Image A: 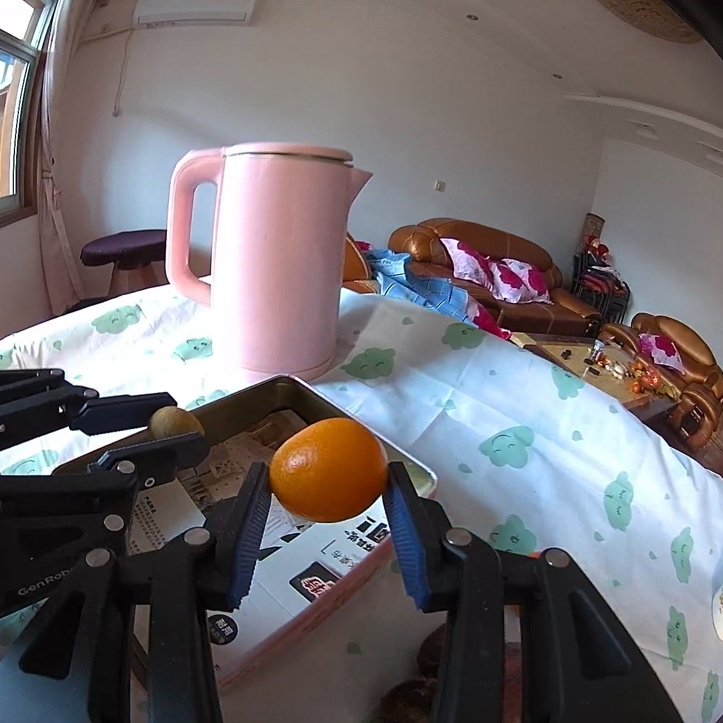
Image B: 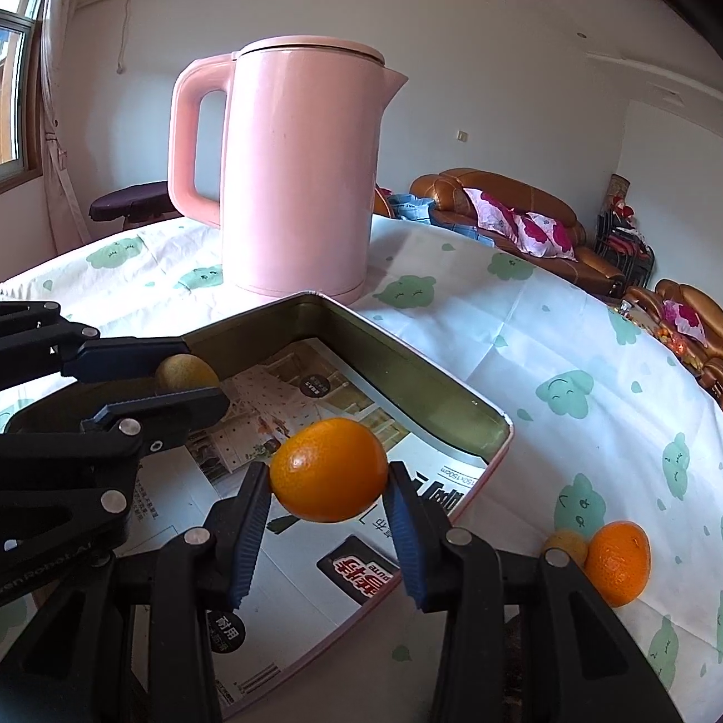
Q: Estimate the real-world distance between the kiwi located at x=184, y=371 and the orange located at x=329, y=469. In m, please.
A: 0.071
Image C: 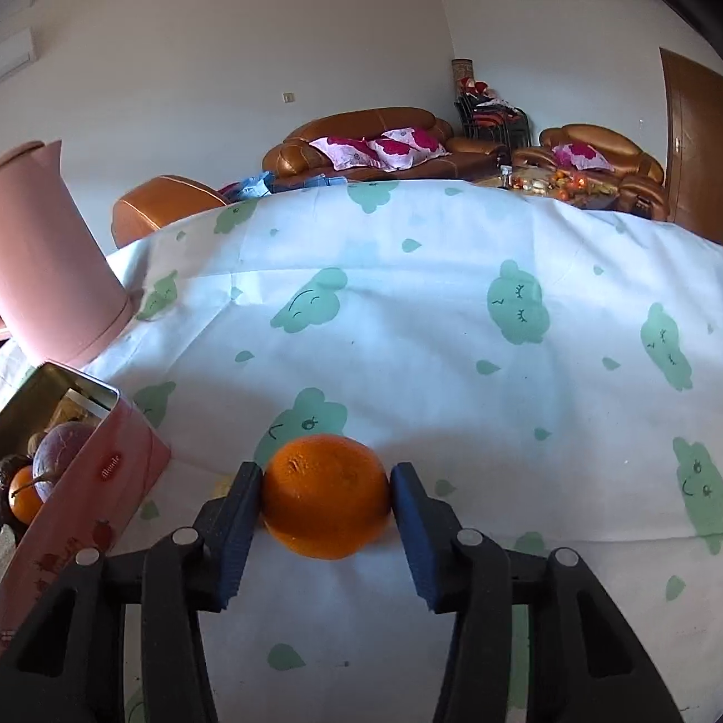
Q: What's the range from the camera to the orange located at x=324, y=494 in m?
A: 0.103
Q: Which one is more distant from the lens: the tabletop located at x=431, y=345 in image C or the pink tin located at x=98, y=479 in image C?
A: tabletop
